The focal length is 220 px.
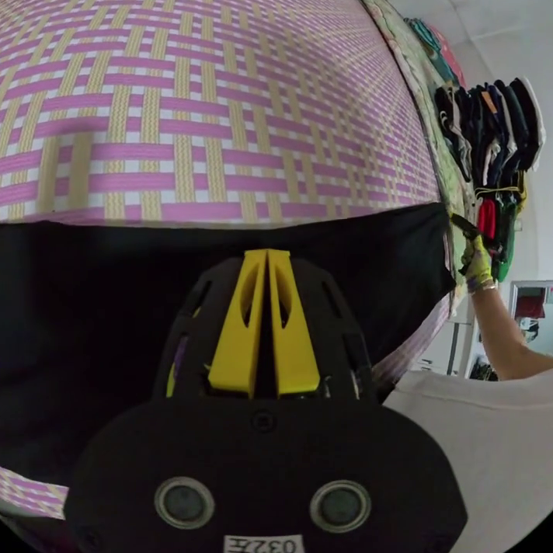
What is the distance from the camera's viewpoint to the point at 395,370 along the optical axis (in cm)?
43.0

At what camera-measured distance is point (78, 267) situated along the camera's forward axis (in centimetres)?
13.0

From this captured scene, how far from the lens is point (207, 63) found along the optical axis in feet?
0.585

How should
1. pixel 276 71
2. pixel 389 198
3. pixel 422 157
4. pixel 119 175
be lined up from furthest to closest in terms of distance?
pixel 422 157
pixel 389 198
pixel 276 71
pixel 119 175

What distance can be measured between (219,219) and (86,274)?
0.131 meters

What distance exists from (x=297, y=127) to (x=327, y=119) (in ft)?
0.265

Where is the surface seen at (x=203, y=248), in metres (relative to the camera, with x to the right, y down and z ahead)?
(-0.067, -0.025, 0.193)

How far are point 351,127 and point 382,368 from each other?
466mm

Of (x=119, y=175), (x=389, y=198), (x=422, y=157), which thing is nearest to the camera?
(x=119, y=175)

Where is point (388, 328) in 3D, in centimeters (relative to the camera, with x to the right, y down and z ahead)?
(20.1, 9.8, 36.2)

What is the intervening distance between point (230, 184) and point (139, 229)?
3.97 inches

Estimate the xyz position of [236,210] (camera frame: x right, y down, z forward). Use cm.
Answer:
(-4.1, -6.7, 21.3)

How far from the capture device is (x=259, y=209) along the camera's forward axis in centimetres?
22.9

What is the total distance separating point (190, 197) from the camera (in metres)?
0.186

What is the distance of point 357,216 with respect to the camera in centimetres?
32.7

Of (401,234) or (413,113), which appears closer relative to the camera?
(401,234)

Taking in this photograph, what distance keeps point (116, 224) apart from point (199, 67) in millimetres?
211

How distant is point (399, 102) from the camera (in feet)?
1.641

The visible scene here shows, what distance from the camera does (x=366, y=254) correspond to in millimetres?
323

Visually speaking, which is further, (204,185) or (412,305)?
(412,305)

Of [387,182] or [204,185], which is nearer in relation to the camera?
[204,185]

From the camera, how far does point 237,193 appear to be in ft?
0.699

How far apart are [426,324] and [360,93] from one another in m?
0.612
